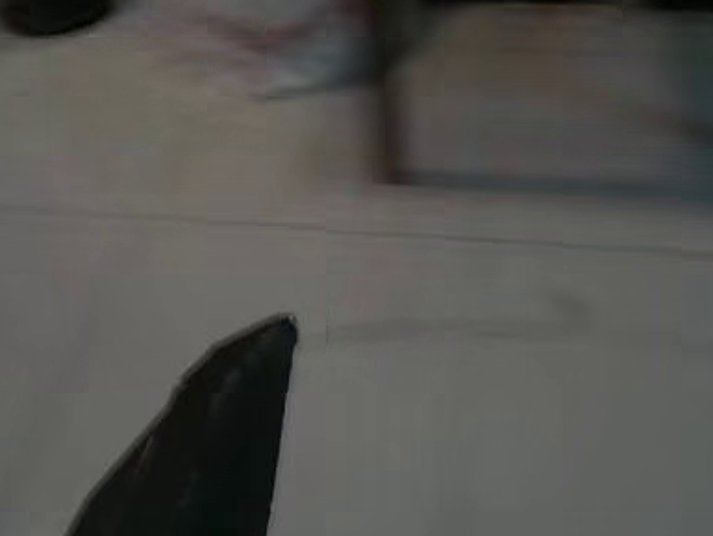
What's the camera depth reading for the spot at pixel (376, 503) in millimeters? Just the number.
861
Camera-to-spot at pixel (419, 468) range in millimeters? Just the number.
876
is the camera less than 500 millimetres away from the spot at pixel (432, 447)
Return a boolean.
False
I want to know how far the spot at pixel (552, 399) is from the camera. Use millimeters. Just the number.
906
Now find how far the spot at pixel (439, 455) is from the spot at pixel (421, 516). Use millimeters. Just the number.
72
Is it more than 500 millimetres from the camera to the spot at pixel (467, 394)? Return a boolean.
True
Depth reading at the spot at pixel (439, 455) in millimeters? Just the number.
882
